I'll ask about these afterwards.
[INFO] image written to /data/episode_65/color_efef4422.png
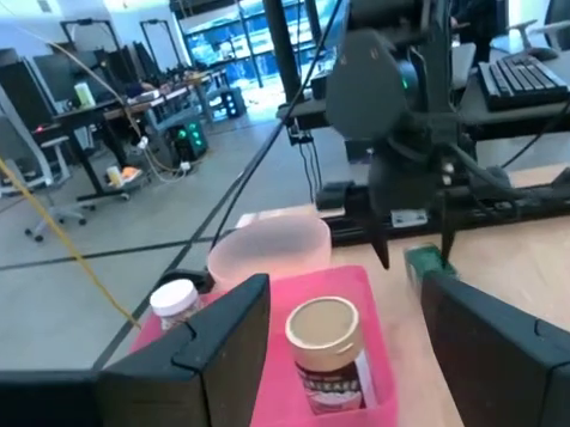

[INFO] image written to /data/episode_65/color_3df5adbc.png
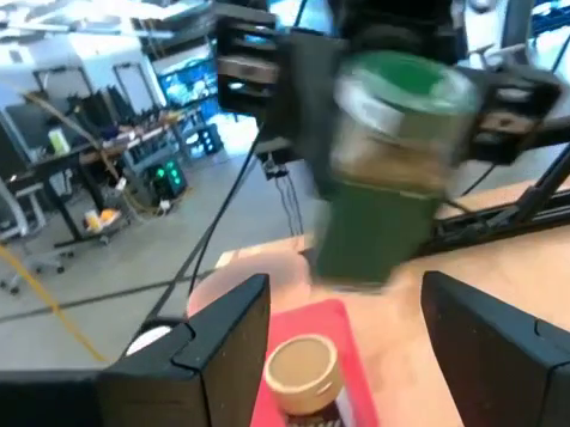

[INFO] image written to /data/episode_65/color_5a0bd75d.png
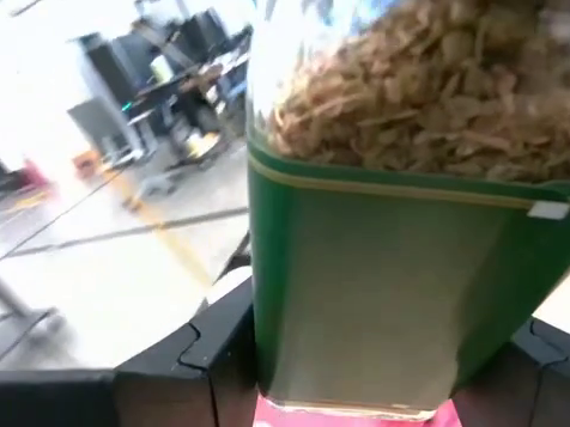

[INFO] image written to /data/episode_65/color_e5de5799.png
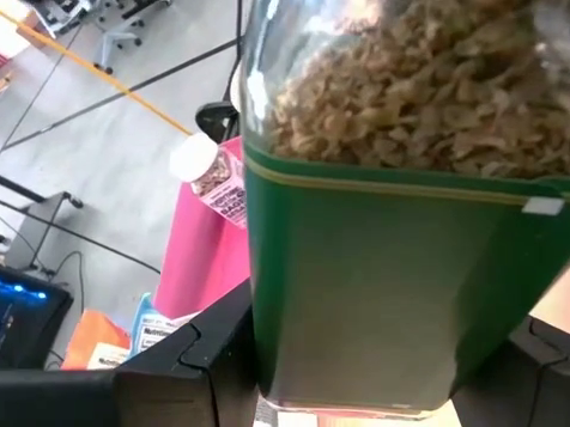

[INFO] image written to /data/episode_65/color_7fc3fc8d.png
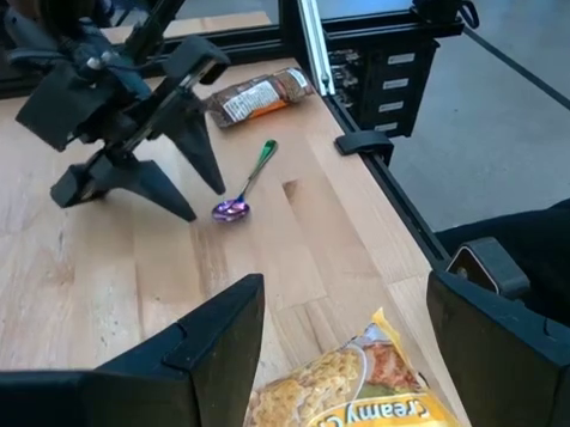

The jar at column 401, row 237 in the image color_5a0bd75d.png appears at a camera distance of 4.8 cm.
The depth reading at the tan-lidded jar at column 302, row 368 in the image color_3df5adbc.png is 29.3 cm.
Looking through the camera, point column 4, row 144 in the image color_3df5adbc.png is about 356.8 cm away.
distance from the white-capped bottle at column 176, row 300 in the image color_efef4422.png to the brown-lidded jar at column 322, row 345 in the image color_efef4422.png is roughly 17.6 cm
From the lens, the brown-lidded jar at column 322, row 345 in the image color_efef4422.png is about 27.2 cm away.
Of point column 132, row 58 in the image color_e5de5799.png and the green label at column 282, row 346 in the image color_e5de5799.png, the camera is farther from point column 132, row 58 in the image color_e5de5799.png.
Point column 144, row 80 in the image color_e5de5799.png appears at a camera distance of 311.1 cm.
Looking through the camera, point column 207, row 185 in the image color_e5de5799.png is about 34.8 cm away.
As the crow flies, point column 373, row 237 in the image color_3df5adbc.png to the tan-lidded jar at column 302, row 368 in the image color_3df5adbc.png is 19.7 cm.
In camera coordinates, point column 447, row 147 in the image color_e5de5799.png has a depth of 4.2 cm.
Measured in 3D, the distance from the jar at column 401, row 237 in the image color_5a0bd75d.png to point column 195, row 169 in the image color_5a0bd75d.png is 441.3 cm.
